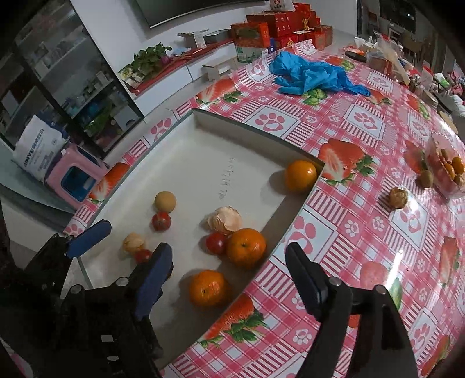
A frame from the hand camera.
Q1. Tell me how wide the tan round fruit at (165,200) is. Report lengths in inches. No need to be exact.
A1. 1 inch

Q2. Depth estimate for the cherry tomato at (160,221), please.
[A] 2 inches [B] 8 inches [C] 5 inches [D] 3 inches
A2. [B] 8 inches

